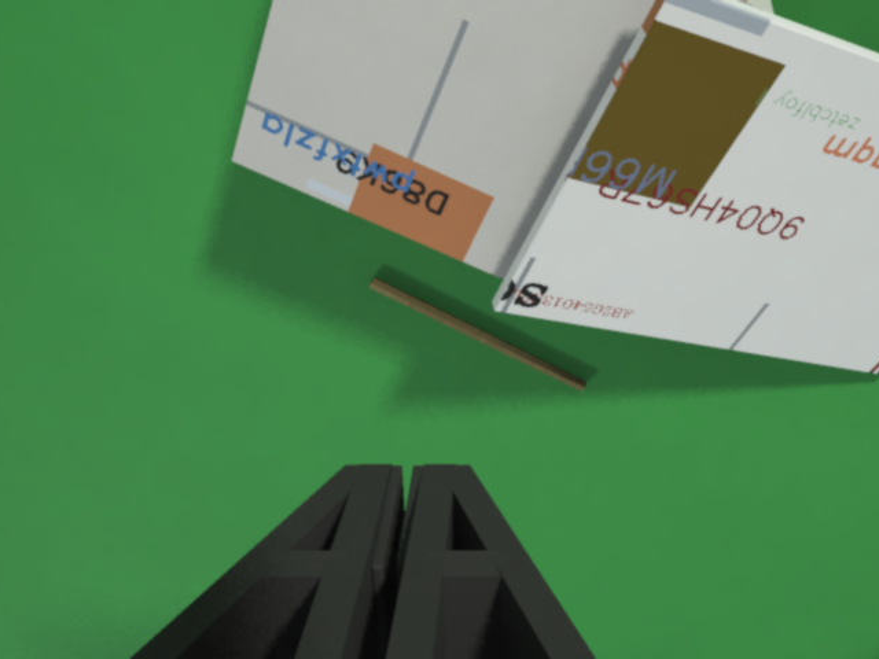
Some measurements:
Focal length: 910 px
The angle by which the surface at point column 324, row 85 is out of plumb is 90 deg.
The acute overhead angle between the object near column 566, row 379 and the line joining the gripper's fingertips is 27 deg.
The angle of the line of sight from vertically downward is 41 deg.
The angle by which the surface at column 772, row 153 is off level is 21 deg.
